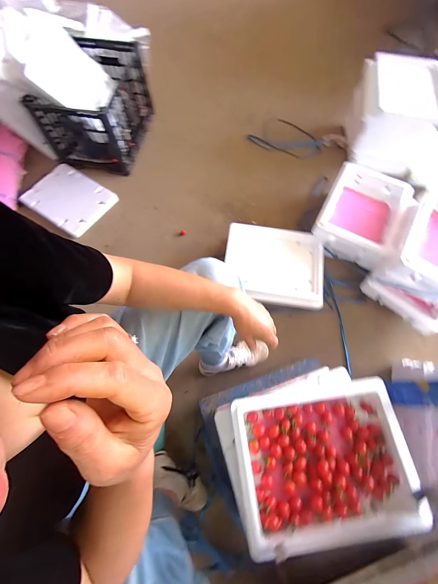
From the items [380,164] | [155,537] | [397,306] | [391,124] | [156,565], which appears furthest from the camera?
[380,164]

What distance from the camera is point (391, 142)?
1033 millimetres

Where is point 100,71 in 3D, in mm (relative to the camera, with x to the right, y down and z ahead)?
(-497, -921, 1016)

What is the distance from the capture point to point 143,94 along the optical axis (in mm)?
1204

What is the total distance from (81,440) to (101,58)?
1611 millimetres

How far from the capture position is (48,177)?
1.14 metres

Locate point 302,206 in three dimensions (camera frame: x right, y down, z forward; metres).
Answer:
(0.374, -0.386, 1.094)

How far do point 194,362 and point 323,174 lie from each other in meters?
1.06

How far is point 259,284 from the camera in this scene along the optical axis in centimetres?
87.0

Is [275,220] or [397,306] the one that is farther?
[275,220]

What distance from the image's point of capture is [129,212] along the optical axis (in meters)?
1.09

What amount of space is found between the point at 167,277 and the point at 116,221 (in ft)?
2.64

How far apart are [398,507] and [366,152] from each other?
1.26m

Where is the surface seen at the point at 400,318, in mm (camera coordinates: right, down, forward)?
(652, 94, 871)

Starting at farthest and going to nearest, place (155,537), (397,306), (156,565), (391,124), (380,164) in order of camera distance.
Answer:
(380,164) → (391,124) → (397,306) → (155,537) → (156,565)

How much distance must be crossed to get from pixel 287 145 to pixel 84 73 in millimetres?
941

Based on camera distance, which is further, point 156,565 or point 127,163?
point 127,163

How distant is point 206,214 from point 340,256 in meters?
0.58

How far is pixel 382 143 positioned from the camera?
1047 mm

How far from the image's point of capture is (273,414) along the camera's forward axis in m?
0.54

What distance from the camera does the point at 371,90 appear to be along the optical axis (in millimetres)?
1110

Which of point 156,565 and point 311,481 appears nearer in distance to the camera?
point 156,565

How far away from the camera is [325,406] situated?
54.6cm
